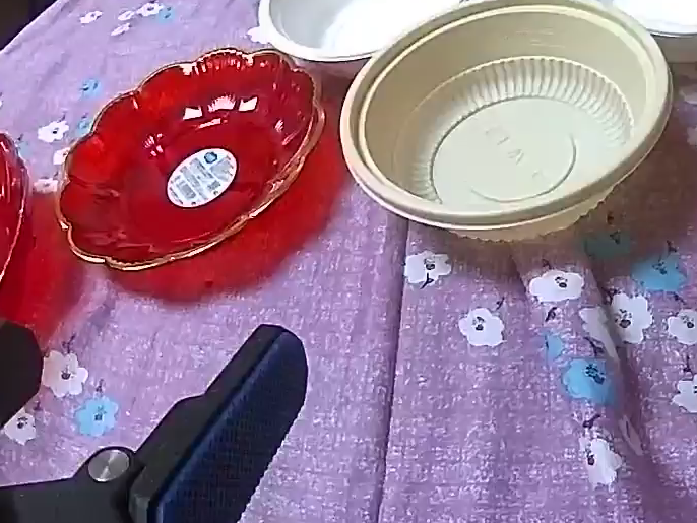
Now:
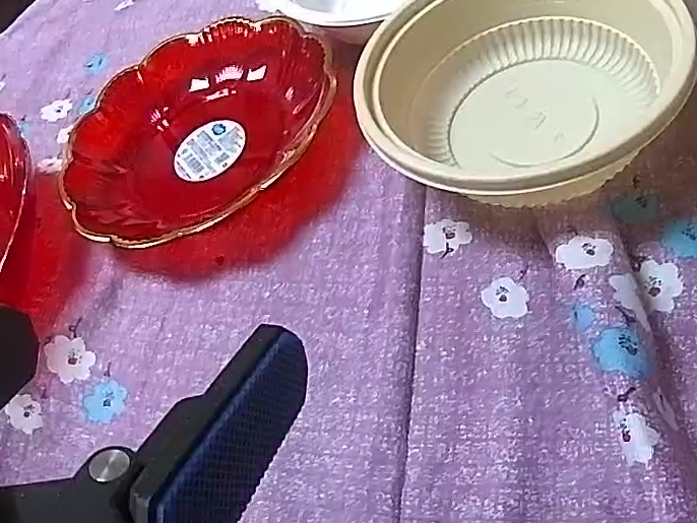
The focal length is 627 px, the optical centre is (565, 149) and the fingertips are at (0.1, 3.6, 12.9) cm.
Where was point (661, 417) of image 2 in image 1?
[626, 443]
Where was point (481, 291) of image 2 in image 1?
[458, 321]
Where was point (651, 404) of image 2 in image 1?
[616, 431]
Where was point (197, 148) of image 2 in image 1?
[190, 175]
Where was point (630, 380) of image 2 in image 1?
[596, 407]
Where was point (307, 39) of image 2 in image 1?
[297, 72]
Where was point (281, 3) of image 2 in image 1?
[273, 36]
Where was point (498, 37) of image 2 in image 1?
[481, 75]
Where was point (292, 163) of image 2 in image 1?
[281, 193]
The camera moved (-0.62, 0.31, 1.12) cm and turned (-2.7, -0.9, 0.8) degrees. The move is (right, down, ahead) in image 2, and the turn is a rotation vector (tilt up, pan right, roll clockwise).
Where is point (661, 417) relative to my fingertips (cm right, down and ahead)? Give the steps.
In image 1: (626, 443)
Lens distortion: too large to triangulate
Estimated depth ≈ 17.4 cm
Right of the camera ≈ 2.9 cm
Down from the camera ≈ 8.1 cm
From the fingertips = (right, down, depth) - fingertips = (2.9, 8.1, 17.4) - (0.1, 3.6, 12.9) = (2.8, 4.5, 4.5) cm
Would the fingertips close on that exact spot? no
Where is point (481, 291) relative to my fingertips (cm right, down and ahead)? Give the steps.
In image 1: (458, 321)
Lens distortion: too large to triangulate
Estimated depth ≈ 24.1 cm
Right of the camera ≈ -3.3 cm
Down from the camera ≈ 5.6 cm
From the fingertips = (right, down, depth) - fingertips = (-3.3, 5.6, 24.1) - (0.1, 3.6, 12.9) = (-3.4, 2.0, 11.2) cm
Would the fingertips close on that exact spot? no
